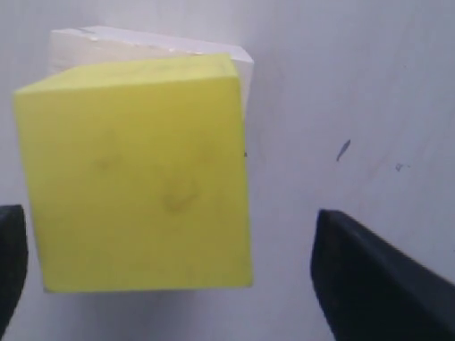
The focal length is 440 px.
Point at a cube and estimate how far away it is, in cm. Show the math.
Location: (132, 145)
Opposite edges: (27, 185), (245, 169)
Size in pixels = sqrt((245 - 27)^2 + (185 - 169)^2) = 219 px
Real size: about 5.7 cm
Distance = focal length * real size / size in pixels = 440 * 5.7 / 219 = 11.5 cm
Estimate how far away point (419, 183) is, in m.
0.25
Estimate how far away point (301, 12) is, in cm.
23.4
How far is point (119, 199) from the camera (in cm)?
11.6
